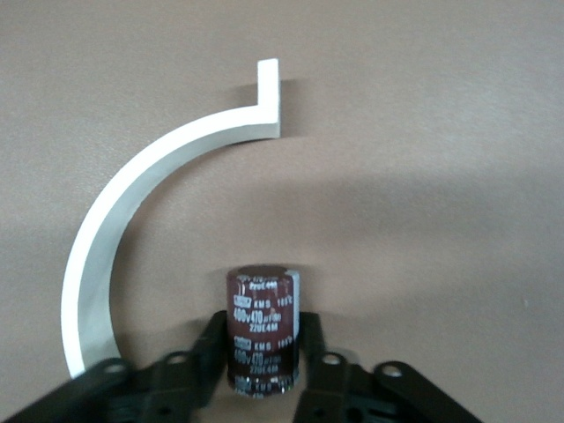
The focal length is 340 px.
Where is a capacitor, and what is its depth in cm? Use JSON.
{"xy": [263, 291], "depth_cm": 12.8}
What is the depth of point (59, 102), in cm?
15.0
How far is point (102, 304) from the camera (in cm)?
14.8
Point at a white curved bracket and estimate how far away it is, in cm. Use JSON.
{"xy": [89, 339], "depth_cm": 13.9}
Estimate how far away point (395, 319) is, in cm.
15.9
